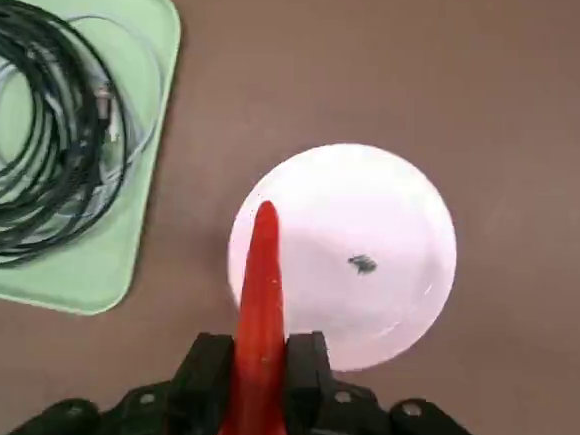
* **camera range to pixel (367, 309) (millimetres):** 327
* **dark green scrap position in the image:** (364, 264)
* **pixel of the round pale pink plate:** (332, 316)
